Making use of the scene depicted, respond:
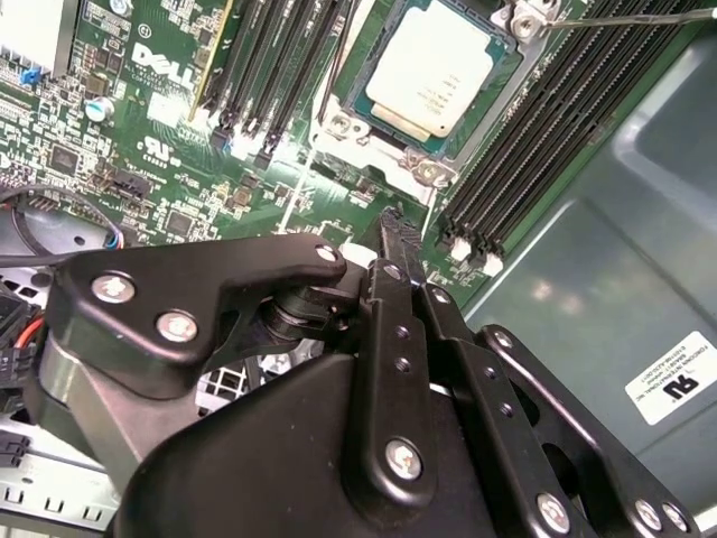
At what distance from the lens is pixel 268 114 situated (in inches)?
7.68

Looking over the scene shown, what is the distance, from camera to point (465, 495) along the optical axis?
0.07 meters

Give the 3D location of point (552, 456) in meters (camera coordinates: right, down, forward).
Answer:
(0.045, 0.044, 0.101)

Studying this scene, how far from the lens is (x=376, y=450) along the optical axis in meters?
0.06

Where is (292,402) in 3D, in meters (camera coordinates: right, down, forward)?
(-0.010, 0.022, 0.072)

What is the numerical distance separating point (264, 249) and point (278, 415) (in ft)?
0.14

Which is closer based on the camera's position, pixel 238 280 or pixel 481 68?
pixel 238 280

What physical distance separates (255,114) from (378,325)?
0.14 metres

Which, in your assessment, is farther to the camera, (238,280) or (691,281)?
(691,281)

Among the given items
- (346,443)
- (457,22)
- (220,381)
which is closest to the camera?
(346,443)

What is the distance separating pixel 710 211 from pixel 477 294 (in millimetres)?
122

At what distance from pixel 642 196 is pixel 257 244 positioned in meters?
0.16

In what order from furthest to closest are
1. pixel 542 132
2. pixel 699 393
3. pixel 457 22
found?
1. pixel 542 132
2. pixel 457 22
3. pixel 699 393

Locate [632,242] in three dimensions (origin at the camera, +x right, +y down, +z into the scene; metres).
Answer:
(0.108, -0.009, 0.173)

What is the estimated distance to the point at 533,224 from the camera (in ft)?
0.75

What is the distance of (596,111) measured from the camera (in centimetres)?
19.8

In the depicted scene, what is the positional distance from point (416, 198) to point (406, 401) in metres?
0.16

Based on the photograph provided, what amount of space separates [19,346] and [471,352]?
18.2 cm

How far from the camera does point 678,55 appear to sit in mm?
186

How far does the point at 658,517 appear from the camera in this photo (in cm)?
8.1

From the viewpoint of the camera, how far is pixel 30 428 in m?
0.20

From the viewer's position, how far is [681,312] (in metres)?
0.14

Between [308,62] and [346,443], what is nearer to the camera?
[346,443]
